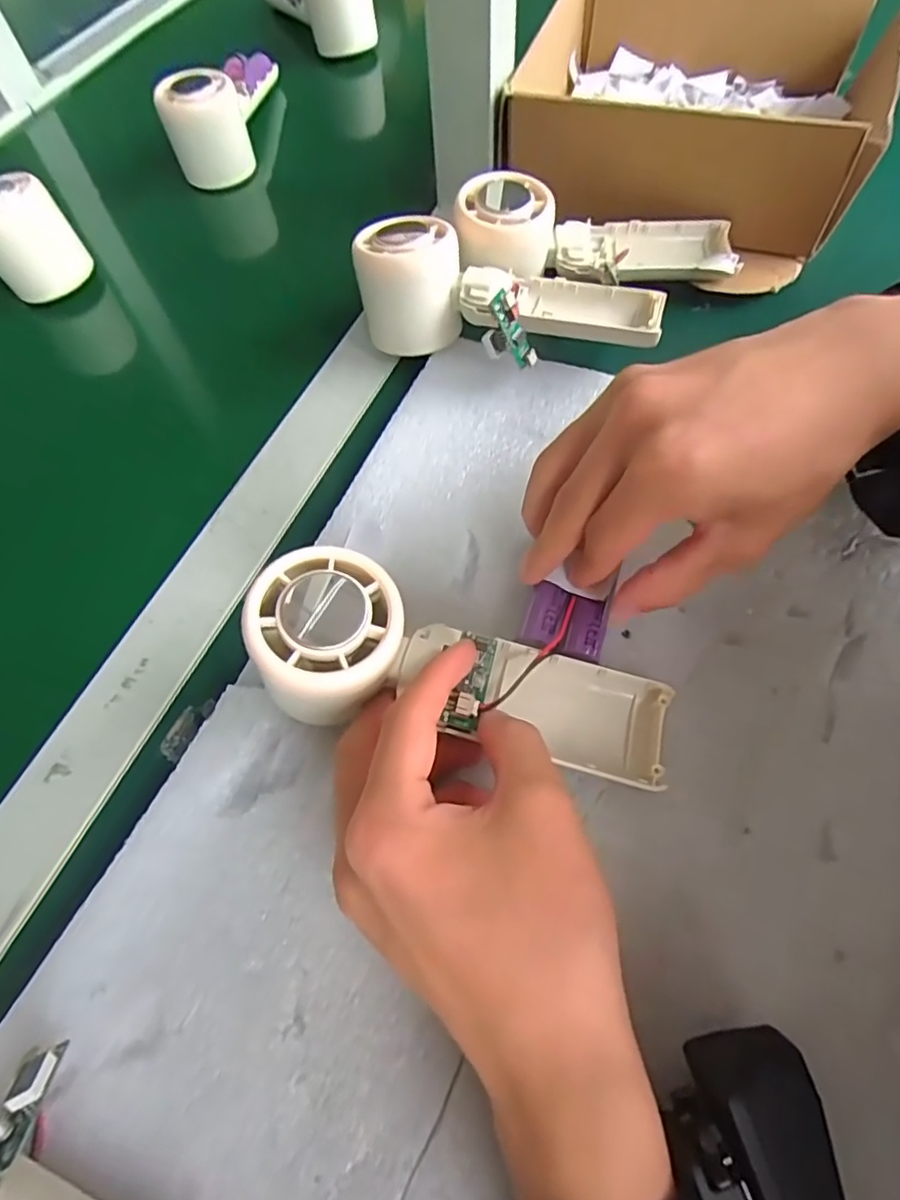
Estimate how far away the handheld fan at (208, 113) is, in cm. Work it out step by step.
Endpoints: (229, 57), (229, 189)
True size ~ 10.3 cm
Size in pixels = 189 - 57 = 132 px
Focal length ~ 600 px
Distance = focal length * true size / size in pixels = 600 * 10.3 / 132 = 46.8 cm
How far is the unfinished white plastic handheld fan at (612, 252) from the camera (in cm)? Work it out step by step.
Endpoints: (454, 212), (738, 269)
True size ~ 16.9 cm
Size in pixels = sqrt((738 - 454)**2 + (269 - 212)**2) = 290 px
Distance = focal length * true size / size in pixels = 600 * 16.9 / 290 = 35.0 cm
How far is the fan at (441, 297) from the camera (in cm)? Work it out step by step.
Endpoints: (359, 293), (665, 293)
True size ~ 16.5 cm
Size in pixels = 665 - 359 = 306 px
Distance = focal length * true size / size in pixels = 600 * 16.5 / 306 = 32.4 cm
